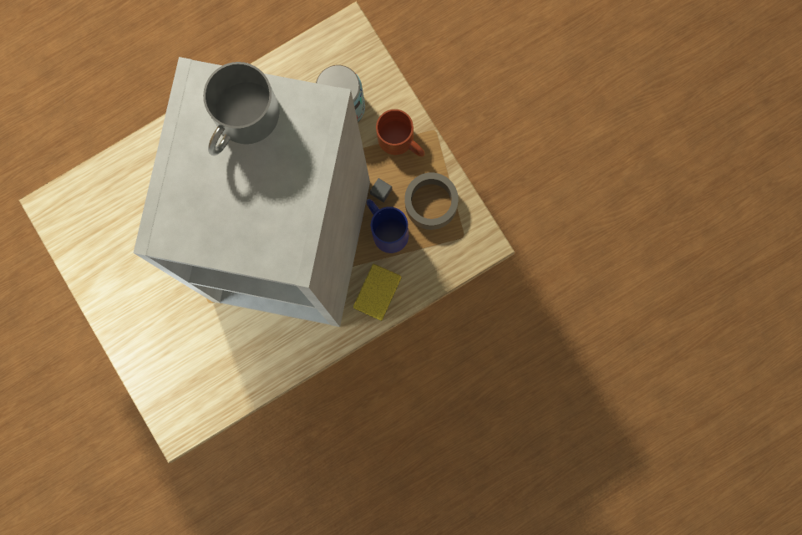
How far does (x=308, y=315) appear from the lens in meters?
2.150

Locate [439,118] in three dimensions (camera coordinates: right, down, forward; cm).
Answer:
(9.7, -37.3, 288.1)

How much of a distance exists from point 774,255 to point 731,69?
0.477 meters

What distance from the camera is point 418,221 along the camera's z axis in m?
2.141

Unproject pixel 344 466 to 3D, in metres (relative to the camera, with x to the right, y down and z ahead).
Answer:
(-0.135, 0.478, 2.765)

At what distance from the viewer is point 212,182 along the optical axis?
5.222 feet

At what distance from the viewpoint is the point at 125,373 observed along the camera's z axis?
7.087 ft

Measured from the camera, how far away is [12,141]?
2893 millimetres

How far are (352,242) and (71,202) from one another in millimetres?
562

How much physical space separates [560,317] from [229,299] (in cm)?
96.4

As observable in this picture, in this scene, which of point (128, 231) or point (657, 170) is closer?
point (128, 231)

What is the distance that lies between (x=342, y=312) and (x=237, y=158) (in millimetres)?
626

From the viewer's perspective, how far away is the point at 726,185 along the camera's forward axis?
2.844 meters

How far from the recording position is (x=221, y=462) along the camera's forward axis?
2.772 metres

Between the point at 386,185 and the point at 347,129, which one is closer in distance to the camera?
the point at 347,129

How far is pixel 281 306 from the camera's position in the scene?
215.3cm

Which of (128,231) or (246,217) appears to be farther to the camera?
(128,231)
